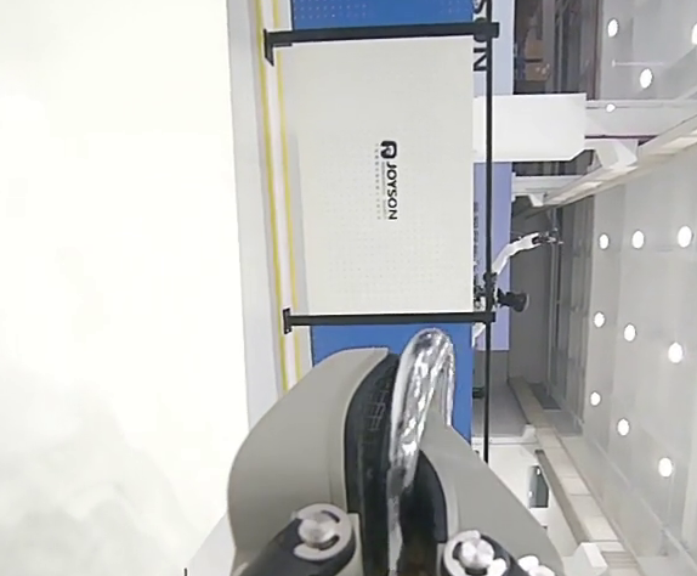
What depth does the camera see pixel (39,542) at?
(A) 0.23 meters
(B) 0.35 meters
(C) 0.53 meters
Answer: (B) 0.35 meters
How much distance separates the camera from pixel (385,311)?
(A) 3.31 meters
(B) 1.94 meters
Answer: (A) 3.31 meters
So how far away from us is pixel (604,304) in this picture?
(A) 3.97 meters
(B) 2.09 meters
(C) 1.10 meters
(D) 7.55 meters
Answer: (D) 7.55 meters
